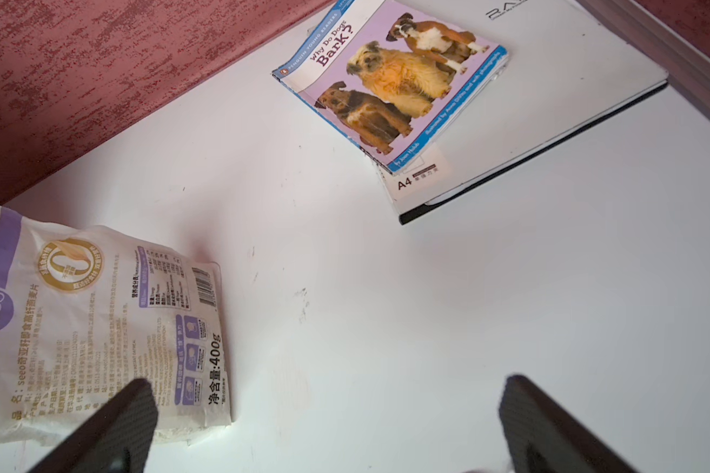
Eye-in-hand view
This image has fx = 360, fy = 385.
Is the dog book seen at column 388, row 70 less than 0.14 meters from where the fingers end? no
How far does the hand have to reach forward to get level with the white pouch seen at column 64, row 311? about 132 millimeters
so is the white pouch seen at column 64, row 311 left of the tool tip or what yes
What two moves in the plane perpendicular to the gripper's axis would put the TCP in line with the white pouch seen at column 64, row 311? 185 millimeters to the left, 99 millimeters down
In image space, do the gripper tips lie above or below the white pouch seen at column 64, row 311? below
